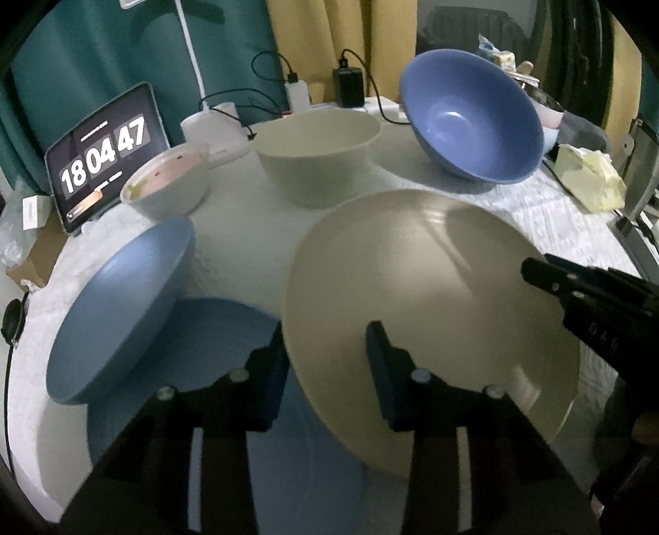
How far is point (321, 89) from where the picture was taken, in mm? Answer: 361 mm
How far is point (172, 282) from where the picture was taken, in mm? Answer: 119 mm
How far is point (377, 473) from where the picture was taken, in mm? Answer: 99 mm
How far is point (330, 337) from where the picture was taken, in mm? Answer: 120 mm
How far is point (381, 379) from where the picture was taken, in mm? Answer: 86 mm
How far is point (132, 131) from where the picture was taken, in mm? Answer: 272 mm
